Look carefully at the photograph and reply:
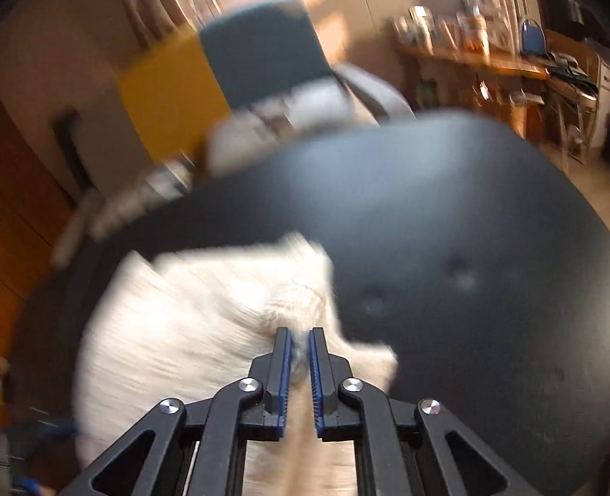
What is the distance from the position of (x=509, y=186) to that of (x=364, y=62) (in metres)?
1.040

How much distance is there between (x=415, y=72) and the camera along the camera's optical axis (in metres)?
0.916

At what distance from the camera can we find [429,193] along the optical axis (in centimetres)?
26.1

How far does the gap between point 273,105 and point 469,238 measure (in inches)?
27.81

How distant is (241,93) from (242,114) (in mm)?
80

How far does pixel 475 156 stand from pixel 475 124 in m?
0.110

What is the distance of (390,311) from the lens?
0.197m

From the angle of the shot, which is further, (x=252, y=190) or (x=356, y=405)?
(x=252, y=190)

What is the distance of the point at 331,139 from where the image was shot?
15.48 inches

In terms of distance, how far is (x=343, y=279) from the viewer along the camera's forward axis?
0.230 metres

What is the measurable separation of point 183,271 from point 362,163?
0.846 ft

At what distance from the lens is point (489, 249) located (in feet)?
0.646

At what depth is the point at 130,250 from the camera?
1.277ft

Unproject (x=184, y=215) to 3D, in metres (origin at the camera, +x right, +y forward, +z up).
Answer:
(-0.197, 0.389, 0.055)

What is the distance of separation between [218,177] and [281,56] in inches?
23.12

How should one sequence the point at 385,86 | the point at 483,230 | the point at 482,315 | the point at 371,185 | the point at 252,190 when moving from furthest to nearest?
the point at 385,86
the point at 252,190
the point at 371,185
the point at 483,230
the point at 482,315

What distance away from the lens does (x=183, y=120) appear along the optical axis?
77.9 cm

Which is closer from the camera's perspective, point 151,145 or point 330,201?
point 330,201

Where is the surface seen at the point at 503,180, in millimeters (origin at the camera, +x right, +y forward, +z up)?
(244, 238, 88)

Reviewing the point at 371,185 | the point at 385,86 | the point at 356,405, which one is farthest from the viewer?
the point at 385,86

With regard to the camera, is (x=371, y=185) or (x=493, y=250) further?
(x=371, y=185)

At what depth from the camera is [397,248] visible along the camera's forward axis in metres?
0.231

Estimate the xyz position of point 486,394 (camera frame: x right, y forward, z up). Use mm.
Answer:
(133, 128, -102)
